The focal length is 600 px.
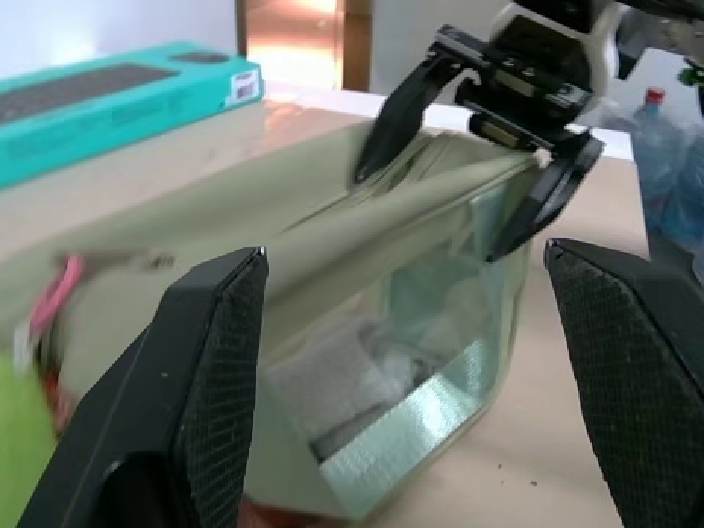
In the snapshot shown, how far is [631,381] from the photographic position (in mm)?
73

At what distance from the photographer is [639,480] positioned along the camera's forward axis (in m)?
0.07

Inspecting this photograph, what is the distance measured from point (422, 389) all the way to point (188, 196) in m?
0.13

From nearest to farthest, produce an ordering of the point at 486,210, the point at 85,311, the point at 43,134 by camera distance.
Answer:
the point at 85,311 < the point at 486,210 < the point at 43,134

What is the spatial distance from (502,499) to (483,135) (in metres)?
0.17

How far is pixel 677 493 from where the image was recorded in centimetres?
6.4

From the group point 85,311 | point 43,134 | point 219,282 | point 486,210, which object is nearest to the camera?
point 219,282

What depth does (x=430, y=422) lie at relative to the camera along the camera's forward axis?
262 mm

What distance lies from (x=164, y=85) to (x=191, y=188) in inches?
18.96

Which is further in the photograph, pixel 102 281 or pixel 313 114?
pixel 313 114

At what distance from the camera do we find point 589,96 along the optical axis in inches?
10.35

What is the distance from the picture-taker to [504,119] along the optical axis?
272 mm

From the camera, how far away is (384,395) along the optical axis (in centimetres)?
25.8

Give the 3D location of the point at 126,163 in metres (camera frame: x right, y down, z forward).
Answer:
(-0.218, -0.098, 0.574)

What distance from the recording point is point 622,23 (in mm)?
273

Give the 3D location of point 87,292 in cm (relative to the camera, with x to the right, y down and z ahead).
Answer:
(-6.9, 0.7, 15.6)

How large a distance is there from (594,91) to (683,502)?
0.24 m

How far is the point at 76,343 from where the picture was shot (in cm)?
14.4

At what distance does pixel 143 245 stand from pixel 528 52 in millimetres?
186

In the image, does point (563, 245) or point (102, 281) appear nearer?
point (563, 245)

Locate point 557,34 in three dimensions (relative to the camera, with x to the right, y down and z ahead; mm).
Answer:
(88, -98, 246)

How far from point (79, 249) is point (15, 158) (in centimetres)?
40.6
